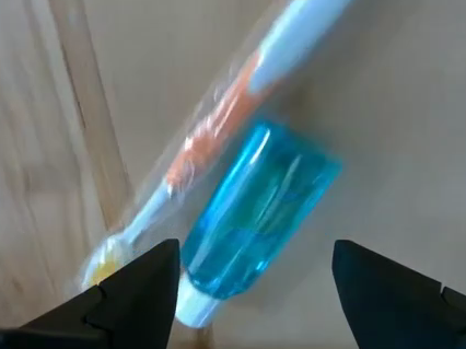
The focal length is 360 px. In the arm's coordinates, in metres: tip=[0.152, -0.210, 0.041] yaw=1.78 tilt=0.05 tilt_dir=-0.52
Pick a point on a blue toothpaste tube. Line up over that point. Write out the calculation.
Blue toothpaste tube: at (252, 220)
Going straight down, the gripper lands at: (250, 214)
Offset right in the picture ~ 0.001 m
Offset up in the picture ~ -0.003 m
Picture right, in the arm's axes = (cos(yaw), sin(yaw)) = (cos(1.78), sin(1.78)) = (-0.208, 0.978)
Picture up, in the arm's axes = (-sin(yaw), cos(yaw)) = (-0.978, -0.208)
Move = offset right * picture right + offset up * picture up = 0.001 * (-0.208, 0.978) + (-0.003) * (-0.978, -0.208) = (0.003, 0.002) m
New position = tip + move = (0.152, -0.210) + (0.003, 0.002) = (0.155, -0.208) m
Distance to move = sqrt(0.003**2 + 0.002**2) = 0.004 m
Lined up to begin with (within 0.02 m)? 0.004 < 0.02, so yes
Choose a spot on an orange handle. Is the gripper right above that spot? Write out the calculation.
Orange handle: at (220, 139)
Going straight down, the gripper lands at: (250, 214)
Offset right in the picture ~ -0.011 m
Offset up in the picture ~ 0.028 m
Picture right, in the arm's axes = (cos(yaw), sin(yaw)) = (cos(1.78), sin(1.78)) = (-0.208, 0.978)
Picture up, in the arm's axes = (-sin(yaw), cos(yaw)) = (-0.978, -0.208)
Move = offset right * picture right + offset up * picture up = -0.011 * (-0.208, 0.978) + 0.028 * (-0.978, -0.208) = (-0.025, -0.017) m
New position = tip + move = (0.152, -0.210) + (-0.025, -0.017) = (0.127, -0.227) m
Distance to move = sqrt((-0.025)**2 + (-0.017)**2) = 0.030 m
Lined up (within 0.02 m)? 0.030 >= 0.02, so no
